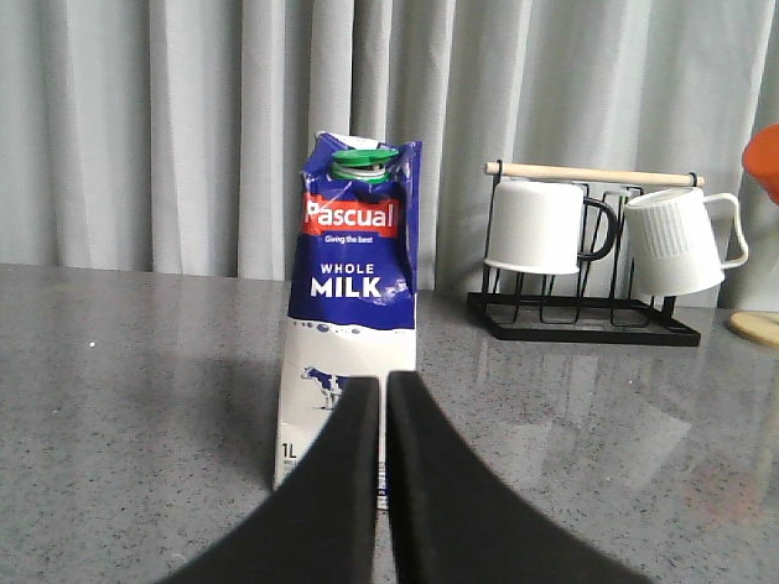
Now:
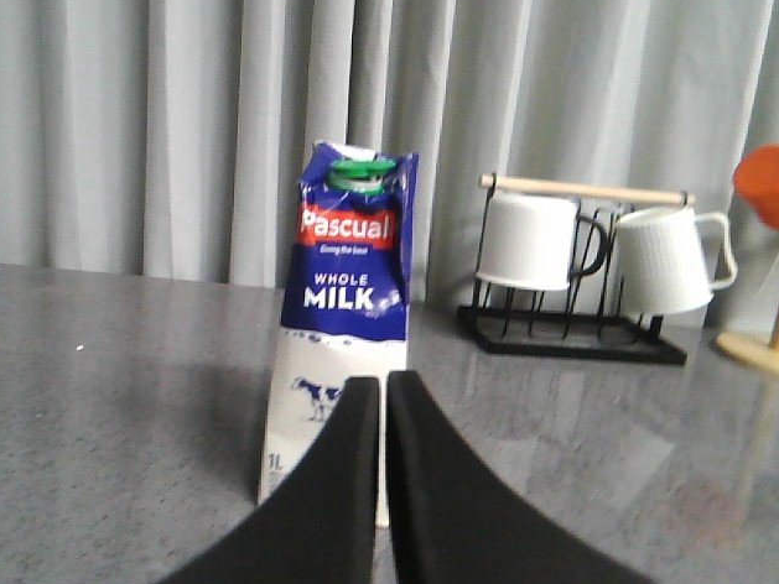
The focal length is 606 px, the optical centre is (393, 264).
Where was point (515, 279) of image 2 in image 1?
[525, 264]
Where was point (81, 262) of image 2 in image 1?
[90, 261]
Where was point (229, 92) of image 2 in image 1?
[232, 86]
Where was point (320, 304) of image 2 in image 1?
[327, 294]
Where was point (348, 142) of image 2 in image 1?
[351, 134]
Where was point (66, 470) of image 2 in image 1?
[83, 464]
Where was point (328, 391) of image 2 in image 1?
[339, 380]
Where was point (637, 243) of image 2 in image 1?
[646, 225]
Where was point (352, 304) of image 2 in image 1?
[359, 293]
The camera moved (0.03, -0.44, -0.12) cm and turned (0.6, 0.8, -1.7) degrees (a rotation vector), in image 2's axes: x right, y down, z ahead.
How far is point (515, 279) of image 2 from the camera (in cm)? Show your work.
In image 1: (525, 264)
Lens distortion: small
Corrected for the turn = (525, 264) rotated by (-0.6, -0.8, 1.7) degrees = (516, 274)
Shift in y = 274 - 279 = -5 px, too small to triangulate
Depth by eye ~ 59.5 cm
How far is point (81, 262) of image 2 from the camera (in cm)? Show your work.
In image 1: (90, 261)
Lens distortion: small
Corrected for the turn = (90, 261) rotated by (-0.6, -0.8, 1.7) degrees = (80, 258)
Shift in y = 258 - 262 = -4 px, too small to triangulate
Depth by eye ~ 75.1 cm
